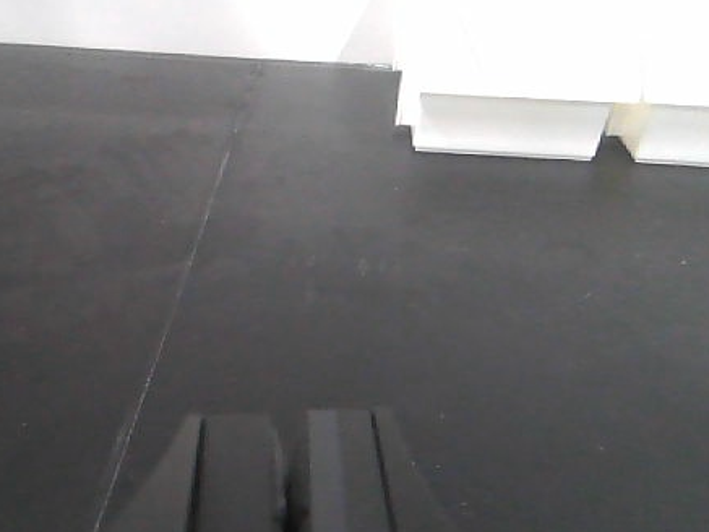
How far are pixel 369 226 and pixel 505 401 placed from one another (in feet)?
0.540

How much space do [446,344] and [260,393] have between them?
9.8 centimetres

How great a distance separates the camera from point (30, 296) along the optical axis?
406 mm

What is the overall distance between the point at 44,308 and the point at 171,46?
1.449 feet

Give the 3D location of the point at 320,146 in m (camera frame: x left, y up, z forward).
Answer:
(0.025, 0.088, 0.593)

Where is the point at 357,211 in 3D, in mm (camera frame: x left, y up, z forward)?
(-2, 35, 510)

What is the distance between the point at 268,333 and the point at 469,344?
99mm

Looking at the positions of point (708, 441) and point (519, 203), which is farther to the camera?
point (519, 203)

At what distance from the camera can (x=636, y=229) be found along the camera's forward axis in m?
0.519

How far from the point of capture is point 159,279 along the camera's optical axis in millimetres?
427

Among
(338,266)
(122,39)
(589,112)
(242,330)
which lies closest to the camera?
(242,330)

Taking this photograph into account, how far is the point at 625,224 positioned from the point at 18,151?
40.9 cm

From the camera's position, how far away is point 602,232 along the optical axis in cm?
51.1

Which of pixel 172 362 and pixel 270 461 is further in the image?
pixel 172 362

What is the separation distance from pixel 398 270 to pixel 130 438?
0.187 metres

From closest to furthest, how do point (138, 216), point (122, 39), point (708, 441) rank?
1. point (708, 441)
2. point (138, 216)
3. point (122, 39)

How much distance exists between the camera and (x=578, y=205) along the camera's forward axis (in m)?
0.540

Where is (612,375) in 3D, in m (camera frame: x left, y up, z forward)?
(-0.121, -0.052, 0.392)

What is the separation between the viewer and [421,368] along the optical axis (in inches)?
15.07

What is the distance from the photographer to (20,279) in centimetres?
41.7

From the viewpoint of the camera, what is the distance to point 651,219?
0.531 meters

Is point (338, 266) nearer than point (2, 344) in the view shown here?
No

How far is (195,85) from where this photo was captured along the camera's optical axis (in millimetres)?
691
